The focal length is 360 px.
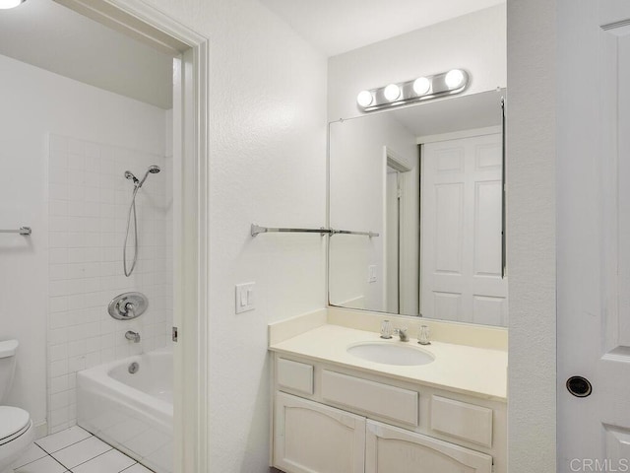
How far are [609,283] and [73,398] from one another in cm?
295

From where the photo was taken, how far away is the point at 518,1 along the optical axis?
1.01 m

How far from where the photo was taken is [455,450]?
1.25 m

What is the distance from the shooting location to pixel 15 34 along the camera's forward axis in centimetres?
183

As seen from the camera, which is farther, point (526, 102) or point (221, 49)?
point (221, 49)

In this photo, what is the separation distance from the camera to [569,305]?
3.20ft

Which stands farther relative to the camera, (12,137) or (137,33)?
(12,137)

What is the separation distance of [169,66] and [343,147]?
3.88 ft

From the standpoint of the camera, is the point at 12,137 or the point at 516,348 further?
the point at 12,137

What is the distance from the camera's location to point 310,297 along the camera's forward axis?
2023 millimetres

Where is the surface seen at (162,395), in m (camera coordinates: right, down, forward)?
(-1.14, 1.19, 2.65)

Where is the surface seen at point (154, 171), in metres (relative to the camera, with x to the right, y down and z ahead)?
(-1.22, -0.49, 2.69)

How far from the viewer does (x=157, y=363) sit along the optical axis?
2.74 metres

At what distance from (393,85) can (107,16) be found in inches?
53.4

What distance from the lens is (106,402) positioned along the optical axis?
2.14 meters

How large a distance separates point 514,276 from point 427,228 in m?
0.88

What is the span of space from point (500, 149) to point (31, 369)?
2938 millimetres

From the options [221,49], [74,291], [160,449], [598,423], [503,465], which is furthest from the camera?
[74,291]

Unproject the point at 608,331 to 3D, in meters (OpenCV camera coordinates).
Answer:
(0.78, 0.25, 0.94)

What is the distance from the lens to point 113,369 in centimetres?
246

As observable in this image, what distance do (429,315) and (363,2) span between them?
61.3 inches

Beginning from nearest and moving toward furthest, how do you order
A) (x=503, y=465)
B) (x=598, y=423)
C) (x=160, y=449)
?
1. (x=598, y=423)
2. (x=503, y=465)
3. (x=160, y=449)

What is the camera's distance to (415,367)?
4.72 feet
